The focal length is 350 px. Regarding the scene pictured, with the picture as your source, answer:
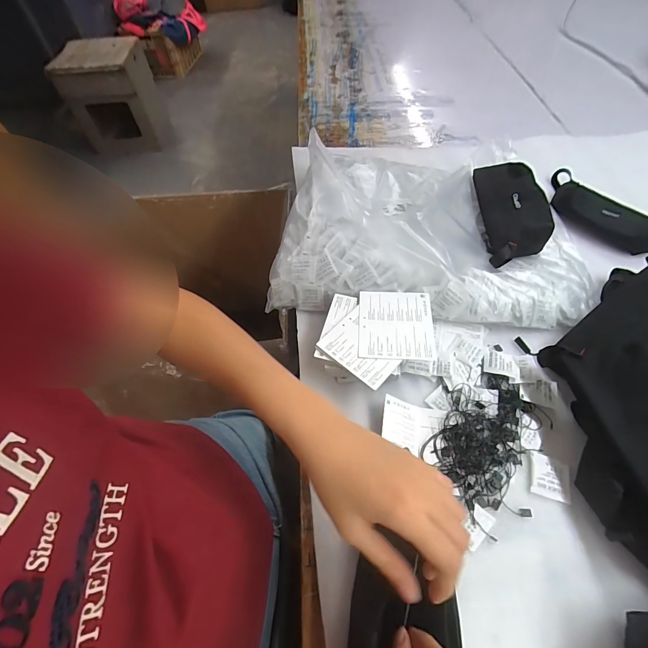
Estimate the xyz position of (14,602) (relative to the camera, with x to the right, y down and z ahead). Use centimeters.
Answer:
(-14.3, 12.8, 16.0)

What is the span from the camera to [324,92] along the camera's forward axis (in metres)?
0.94

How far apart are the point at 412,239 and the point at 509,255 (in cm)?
15.0

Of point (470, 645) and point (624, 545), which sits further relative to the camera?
point (624, 545)

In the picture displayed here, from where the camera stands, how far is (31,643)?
160mm

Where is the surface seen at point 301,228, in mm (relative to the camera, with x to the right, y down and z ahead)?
(-34, -142, 512)

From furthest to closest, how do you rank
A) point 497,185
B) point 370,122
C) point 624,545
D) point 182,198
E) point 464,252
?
point 182,198 > point 370,122 > point 497,185 > point 464,252 > point 624,545

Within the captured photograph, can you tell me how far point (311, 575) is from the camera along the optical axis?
33.3 cm

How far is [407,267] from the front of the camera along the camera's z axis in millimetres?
464

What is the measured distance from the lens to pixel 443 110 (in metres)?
0.85

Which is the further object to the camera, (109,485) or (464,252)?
(464,252)

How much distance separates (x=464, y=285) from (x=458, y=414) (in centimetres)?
16.5

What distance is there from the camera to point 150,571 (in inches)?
9.28

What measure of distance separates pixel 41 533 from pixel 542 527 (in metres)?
0.41

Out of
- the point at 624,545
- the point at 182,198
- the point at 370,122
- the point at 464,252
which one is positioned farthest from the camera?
the point at 182,198

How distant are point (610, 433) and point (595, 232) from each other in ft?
1.25

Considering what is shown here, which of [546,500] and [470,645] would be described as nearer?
[470,645]

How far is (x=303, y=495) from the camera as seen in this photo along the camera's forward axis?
1.226 ft

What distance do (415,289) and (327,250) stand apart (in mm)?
132

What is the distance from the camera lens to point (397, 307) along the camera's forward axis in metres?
0.45

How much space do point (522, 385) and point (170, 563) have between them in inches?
15.94

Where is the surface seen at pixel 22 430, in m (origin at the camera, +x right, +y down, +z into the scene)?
(-0.157, 0.056, 0.181)

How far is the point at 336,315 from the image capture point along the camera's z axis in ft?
1.46
